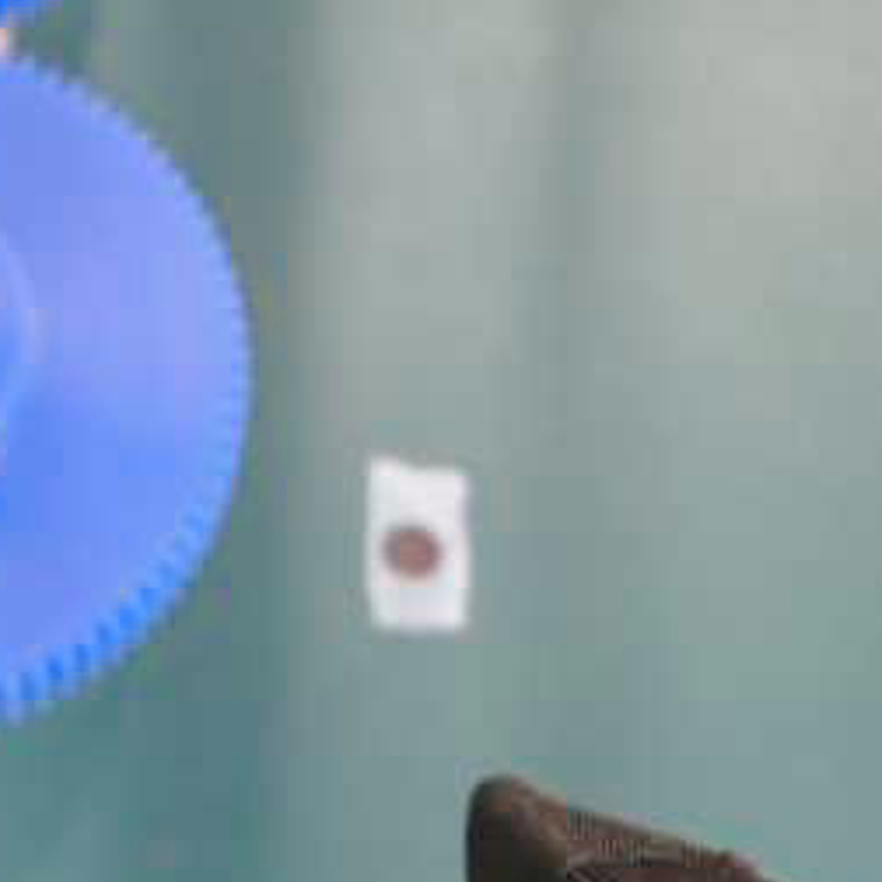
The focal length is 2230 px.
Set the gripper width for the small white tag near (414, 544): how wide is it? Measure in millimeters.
20 mm
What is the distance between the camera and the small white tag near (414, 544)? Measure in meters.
0.430 m
